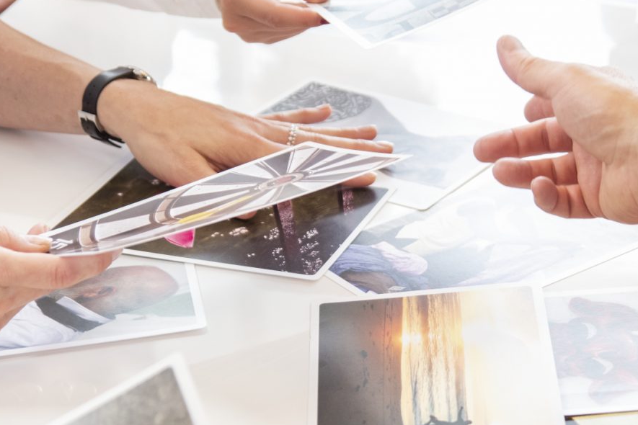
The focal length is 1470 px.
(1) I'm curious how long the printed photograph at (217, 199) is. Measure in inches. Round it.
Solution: 7
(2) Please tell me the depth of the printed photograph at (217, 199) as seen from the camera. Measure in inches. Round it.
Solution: 31
